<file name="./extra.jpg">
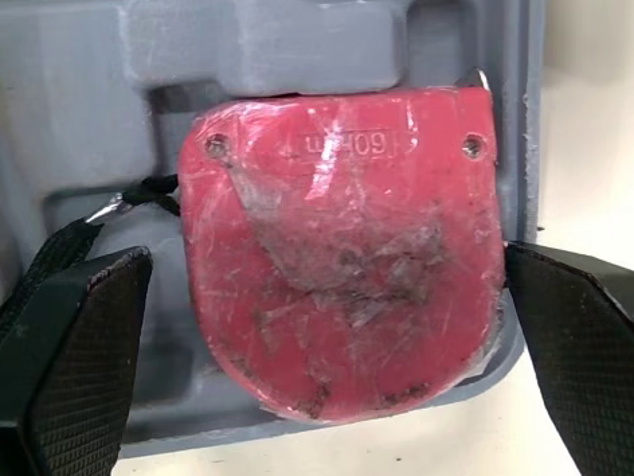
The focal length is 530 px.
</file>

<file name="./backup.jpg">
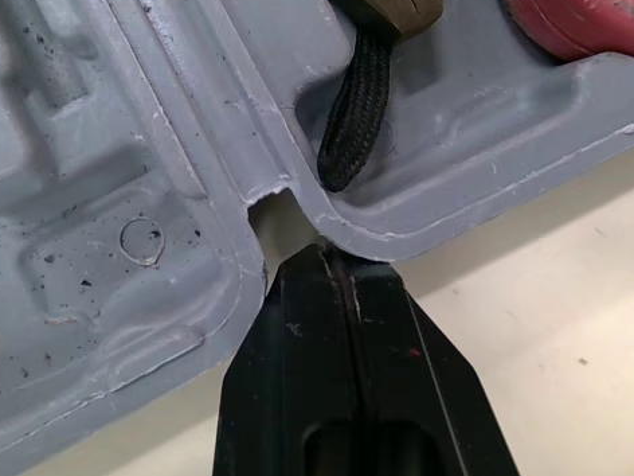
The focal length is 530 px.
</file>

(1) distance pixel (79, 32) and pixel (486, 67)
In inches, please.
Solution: approximately 2.9 inches
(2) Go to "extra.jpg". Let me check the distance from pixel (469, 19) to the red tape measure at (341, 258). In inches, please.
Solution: approximately 2.0 inches
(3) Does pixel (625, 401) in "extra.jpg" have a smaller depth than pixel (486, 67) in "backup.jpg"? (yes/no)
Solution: yes
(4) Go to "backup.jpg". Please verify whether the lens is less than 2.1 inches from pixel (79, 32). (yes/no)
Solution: no
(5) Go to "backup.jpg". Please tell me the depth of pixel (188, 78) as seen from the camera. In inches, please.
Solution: approximately 3.0 inches
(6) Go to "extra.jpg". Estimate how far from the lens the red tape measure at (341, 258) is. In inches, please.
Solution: approximately 3.6 inches
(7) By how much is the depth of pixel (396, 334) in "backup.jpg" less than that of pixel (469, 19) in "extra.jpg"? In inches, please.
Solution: 1.1 inches
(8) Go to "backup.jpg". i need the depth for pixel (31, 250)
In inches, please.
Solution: approximately 3.9 inches
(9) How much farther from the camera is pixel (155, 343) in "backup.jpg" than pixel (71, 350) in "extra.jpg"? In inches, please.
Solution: 0.9 inches
